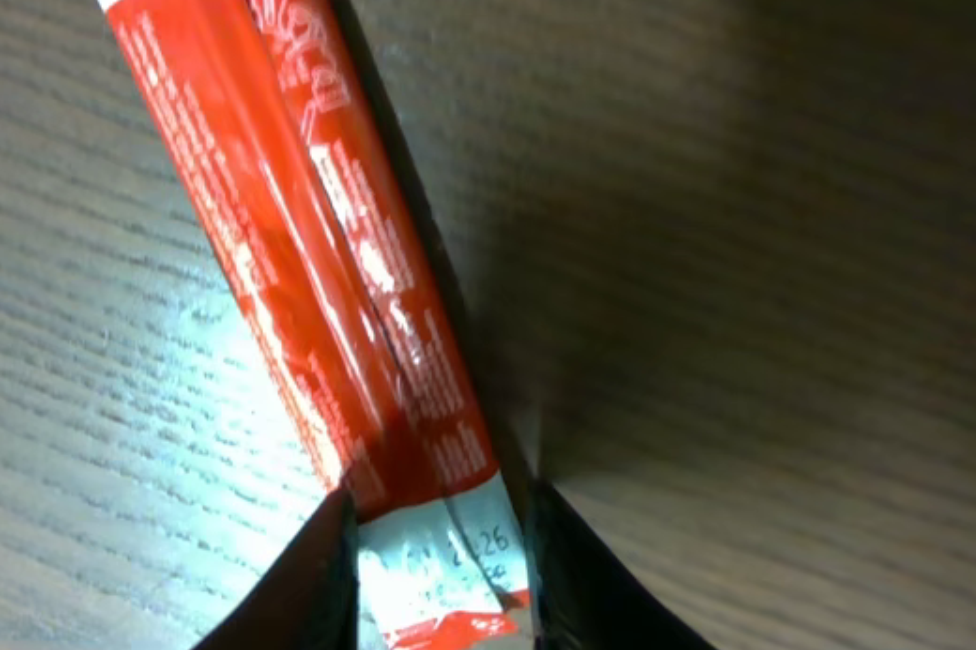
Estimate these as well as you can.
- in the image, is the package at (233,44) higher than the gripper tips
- Yes.
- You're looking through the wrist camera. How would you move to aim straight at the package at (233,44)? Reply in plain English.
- Needs 0.026 metres to the left and 0.070 metres up to point at the package.
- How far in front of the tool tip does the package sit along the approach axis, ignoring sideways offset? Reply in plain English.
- Roughly 0.016 metres.
